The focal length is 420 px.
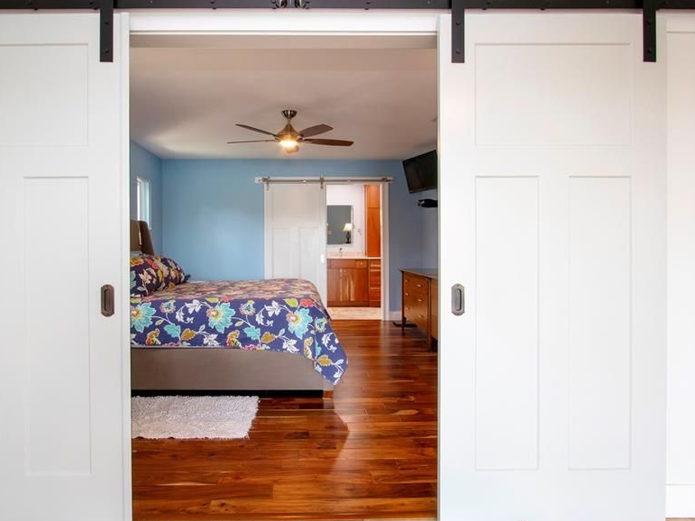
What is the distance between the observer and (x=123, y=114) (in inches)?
63.0

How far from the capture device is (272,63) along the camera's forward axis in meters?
2.60

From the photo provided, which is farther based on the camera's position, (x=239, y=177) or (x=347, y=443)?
(x=239, y=177)

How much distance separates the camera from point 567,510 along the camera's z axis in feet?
6.01

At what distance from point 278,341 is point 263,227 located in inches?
136

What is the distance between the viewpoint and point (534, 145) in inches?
70.0

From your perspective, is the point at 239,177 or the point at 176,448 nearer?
the point at 176,448

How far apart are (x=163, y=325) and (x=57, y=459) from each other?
1.45 metres

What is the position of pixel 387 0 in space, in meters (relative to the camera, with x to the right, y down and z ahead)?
(0.15, -1.04, 1.71)

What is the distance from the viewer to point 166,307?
3.02 metres

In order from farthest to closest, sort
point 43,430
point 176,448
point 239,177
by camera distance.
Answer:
point 239,177
point 176,448
point 43,430

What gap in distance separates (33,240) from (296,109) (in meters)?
2.82

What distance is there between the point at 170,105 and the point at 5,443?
9.85 ft

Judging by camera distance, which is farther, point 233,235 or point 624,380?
point 233,235

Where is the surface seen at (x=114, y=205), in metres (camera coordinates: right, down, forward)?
(-0.92, -0.22, 1.59)

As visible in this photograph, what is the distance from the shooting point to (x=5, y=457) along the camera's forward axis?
1.57 meters

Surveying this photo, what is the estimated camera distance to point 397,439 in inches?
103

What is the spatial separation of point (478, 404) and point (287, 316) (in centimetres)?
166

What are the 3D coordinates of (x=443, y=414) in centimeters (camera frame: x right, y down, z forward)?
(37, 61, 176)

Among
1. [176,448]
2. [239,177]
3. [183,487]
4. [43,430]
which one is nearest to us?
[43,430]

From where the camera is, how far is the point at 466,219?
1.74 m

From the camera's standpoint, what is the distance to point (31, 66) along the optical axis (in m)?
1.55

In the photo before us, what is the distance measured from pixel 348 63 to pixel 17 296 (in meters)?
2.09
